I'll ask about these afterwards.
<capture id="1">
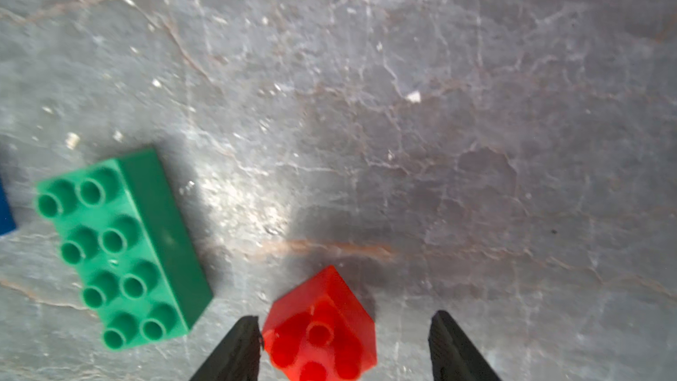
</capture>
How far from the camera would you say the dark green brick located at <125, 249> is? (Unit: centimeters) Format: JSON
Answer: {"result_cm": 9.8}
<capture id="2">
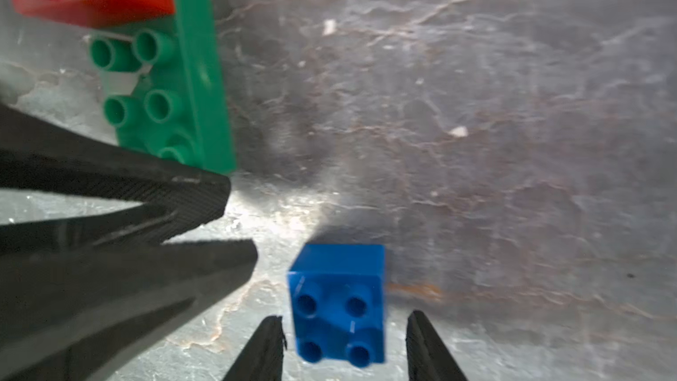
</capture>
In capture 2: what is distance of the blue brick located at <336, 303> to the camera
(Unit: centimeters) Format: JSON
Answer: {"result_cm": 9.7}
